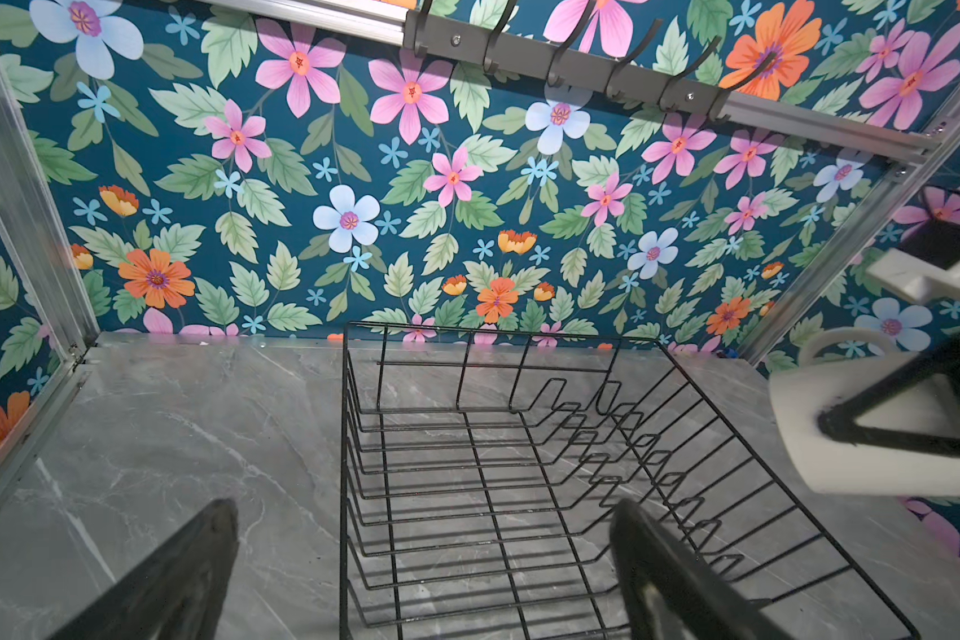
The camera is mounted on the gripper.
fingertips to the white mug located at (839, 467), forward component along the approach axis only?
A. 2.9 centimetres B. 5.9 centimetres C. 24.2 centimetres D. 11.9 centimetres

D

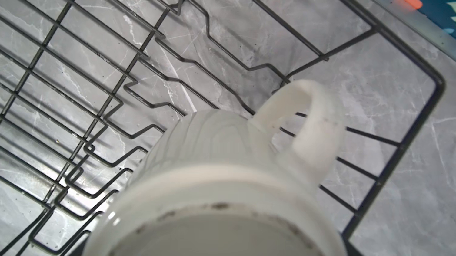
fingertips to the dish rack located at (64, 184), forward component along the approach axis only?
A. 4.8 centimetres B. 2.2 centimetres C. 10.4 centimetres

C

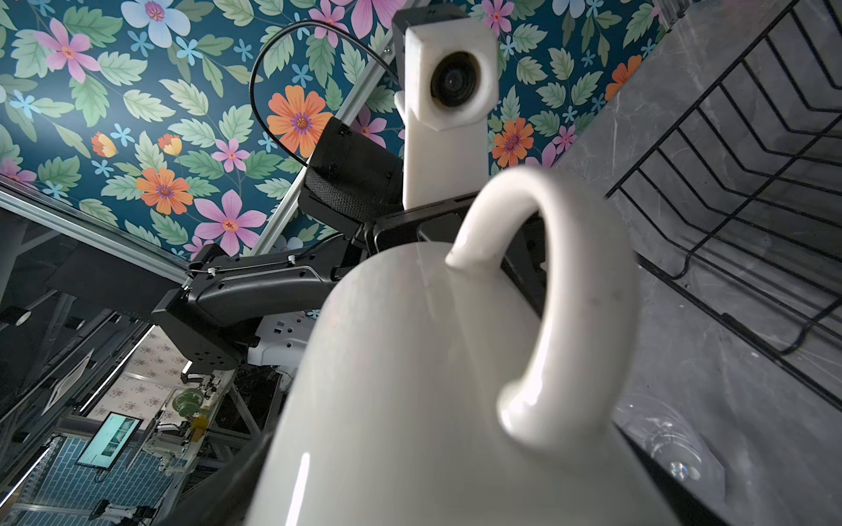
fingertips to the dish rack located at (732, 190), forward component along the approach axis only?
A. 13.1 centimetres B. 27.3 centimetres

B

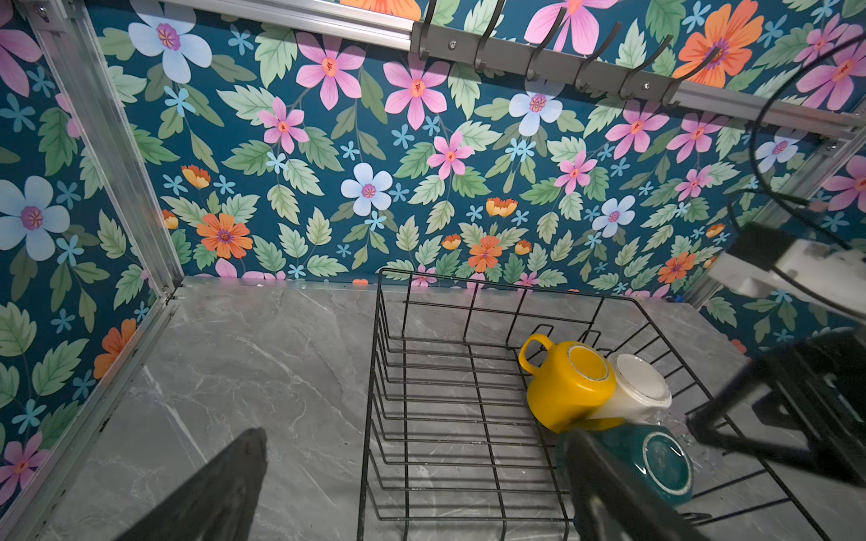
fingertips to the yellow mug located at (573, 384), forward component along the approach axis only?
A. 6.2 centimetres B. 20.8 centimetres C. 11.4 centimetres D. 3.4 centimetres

B

